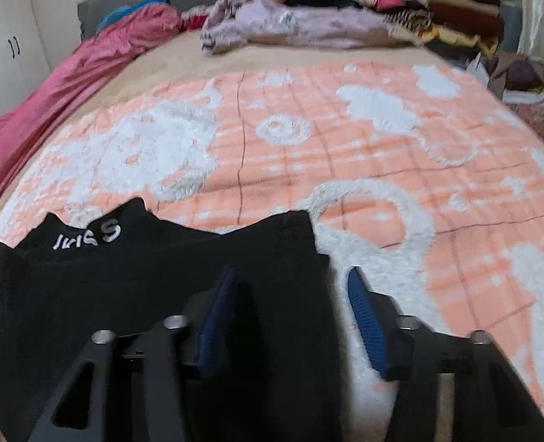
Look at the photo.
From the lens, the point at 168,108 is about 36 centimeters away.
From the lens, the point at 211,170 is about 24 centimeters away.
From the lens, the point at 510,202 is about 16 centimeters away.
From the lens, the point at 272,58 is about 48 centimeters away.
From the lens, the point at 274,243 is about 16 centimeters away.
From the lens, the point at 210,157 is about 26 centimeters away.
